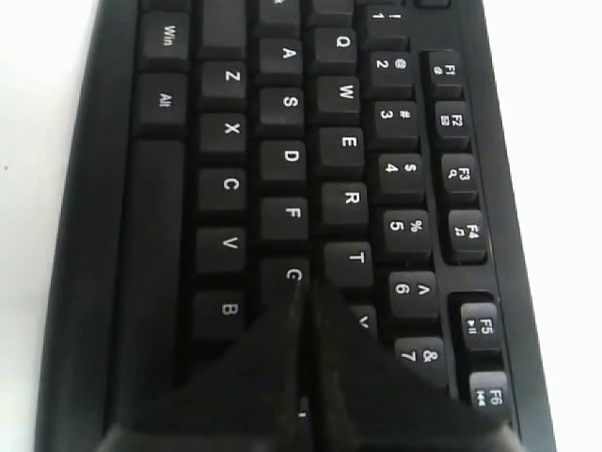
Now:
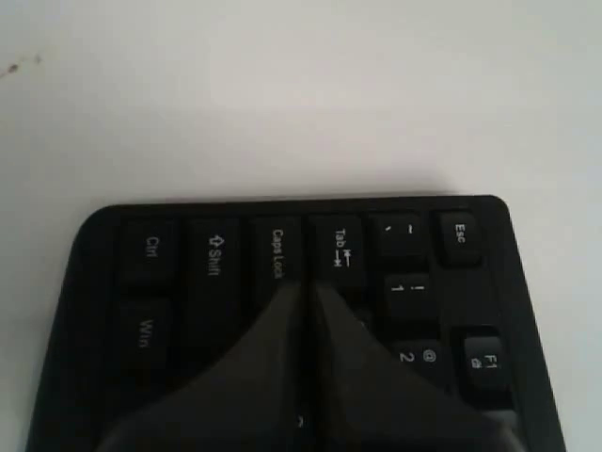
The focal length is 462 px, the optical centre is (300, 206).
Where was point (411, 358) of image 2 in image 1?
[386, 63]
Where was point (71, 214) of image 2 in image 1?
out of view
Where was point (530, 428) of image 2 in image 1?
[477, 117]
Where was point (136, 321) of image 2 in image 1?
[160, 26]
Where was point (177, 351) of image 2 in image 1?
[194, 50]
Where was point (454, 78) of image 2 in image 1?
out of view
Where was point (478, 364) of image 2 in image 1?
[440, 70]
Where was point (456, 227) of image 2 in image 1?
out of view
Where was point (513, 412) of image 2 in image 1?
[464, 103]
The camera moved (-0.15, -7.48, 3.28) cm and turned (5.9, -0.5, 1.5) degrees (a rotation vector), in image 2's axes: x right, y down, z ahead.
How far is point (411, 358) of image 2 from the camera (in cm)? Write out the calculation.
In image 1: (386, 63)
Lens distortion: small
With the camera's turn undone = (386, 63) rotated by (-5.9, 0.5, -1.5) degrees = (385, 111)
Parallax in y = 111 - 358 = -247 px
Pixels from centre = 111 - 206 = -95 px
Depth = (focal length * move down - pixels from centre * move ahead) / parallax = (462 * (-7.48) - (-95) * 3.28) / (-247) = (-3455.76 - (-311.6)) / (-247) = -3144.16 / (-247) = 12.7 cm
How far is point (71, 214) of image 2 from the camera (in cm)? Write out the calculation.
In image 1: out of view, so can't triangulate
Depth ~ 15.9 cm
